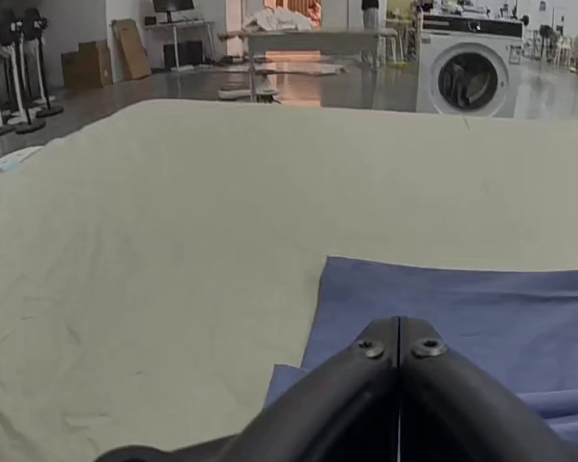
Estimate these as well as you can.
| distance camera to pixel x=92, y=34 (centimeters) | 468 |
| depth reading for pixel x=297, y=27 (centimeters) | 202 |
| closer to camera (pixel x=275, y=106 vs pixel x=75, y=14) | pixel x=275, y=106 |
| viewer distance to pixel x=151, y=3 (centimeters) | 524 |
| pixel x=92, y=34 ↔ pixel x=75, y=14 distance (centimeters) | 50 |
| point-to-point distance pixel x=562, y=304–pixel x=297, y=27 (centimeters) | 214 |
